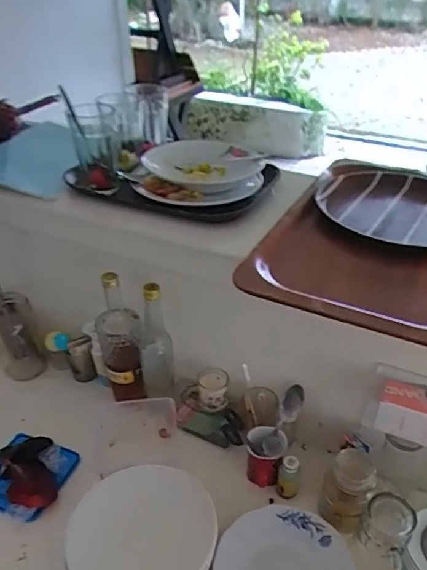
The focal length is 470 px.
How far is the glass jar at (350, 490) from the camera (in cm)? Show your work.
Endpoints: (364, 452), (329, 523)
Actual size ≈ 12.3 cm
Size in the image = √((364 − 329)² + (523 − 452)²) = 79 px
Distance = focal length × actual size / size in the image = 470 × 12.3 / 79 = 73.2 cm
